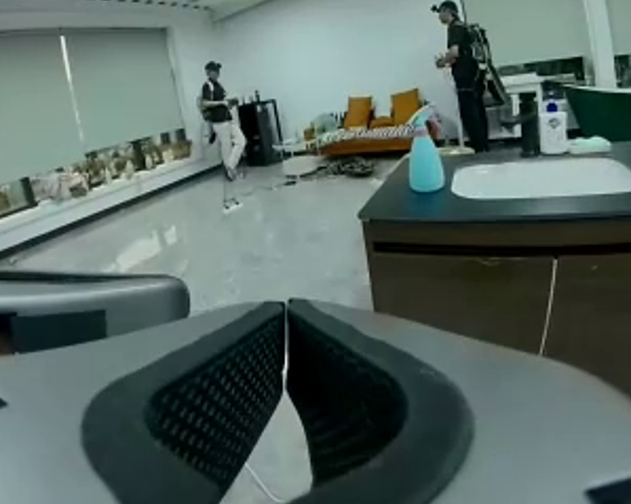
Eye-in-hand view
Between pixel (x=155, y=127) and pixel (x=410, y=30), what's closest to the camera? Pixel (x=410, y=30)
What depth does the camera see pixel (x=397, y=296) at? 0.74 m
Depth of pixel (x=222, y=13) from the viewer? 4.13 m
